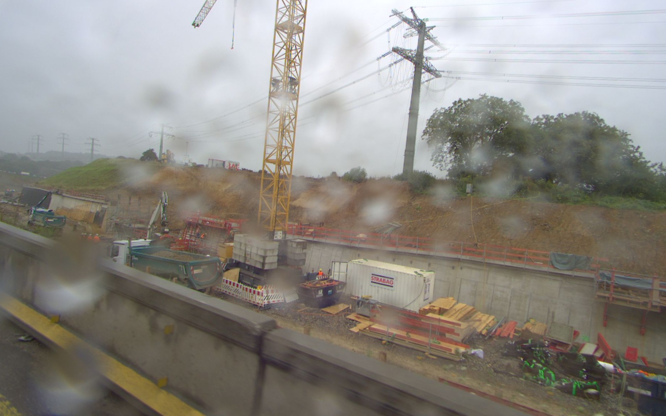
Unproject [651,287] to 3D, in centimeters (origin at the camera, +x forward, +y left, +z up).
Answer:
(2224, -1918, -463)

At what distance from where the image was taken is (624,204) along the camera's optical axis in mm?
34549

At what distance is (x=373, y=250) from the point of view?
36323mm

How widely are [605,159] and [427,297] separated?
32925mm

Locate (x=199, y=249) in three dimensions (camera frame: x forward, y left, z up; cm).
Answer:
(4764, 1690, -501)

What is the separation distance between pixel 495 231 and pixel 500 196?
6695 mm

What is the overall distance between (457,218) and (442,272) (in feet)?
29.7

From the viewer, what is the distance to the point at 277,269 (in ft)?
92.4

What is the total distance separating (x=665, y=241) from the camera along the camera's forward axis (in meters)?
29.4

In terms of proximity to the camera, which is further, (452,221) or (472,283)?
(452,221)

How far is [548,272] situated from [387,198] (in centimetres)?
3844

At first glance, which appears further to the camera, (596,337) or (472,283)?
(472,283)

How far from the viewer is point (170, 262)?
2270 cm

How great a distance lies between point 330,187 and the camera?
2969 inches

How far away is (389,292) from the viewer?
26641 mm

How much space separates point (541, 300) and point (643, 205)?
717 inches

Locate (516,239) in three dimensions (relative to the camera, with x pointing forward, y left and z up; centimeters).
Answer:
(3369, -1667, -274)

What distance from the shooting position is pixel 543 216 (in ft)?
118

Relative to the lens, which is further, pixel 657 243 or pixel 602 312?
pixel 657 243

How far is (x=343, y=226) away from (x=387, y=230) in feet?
18.1

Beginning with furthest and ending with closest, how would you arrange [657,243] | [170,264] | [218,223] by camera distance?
[218,223] → [657,243] → [170,264]

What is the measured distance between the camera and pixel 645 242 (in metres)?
29.7

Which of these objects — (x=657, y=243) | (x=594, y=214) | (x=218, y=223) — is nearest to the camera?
(x=657, y=243)
